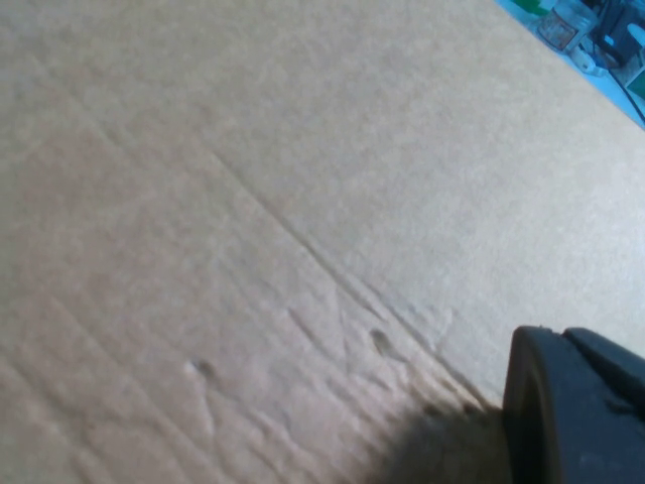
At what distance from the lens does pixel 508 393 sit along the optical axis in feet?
0.38

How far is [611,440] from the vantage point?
0.259 ft

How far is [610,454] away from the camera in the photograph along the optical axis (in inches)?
2.98

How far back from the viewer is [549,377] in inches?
3.70

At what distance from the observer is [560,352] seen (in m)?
0.10

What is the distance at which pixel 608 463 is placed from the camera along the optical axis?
74 mm
